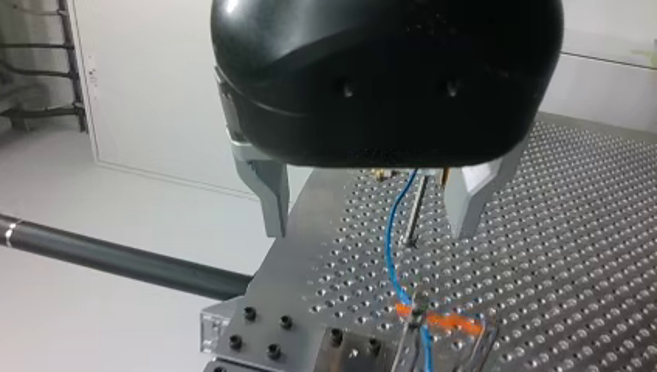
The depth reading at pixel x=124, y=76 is 1.58 meters.
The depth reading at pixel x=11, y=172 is 1.70 meters.
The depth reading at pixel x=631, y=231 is 0.57 meters.
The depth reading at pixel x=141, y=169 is 1.78 meters.
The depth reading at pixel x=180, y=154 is 1.70 meters.
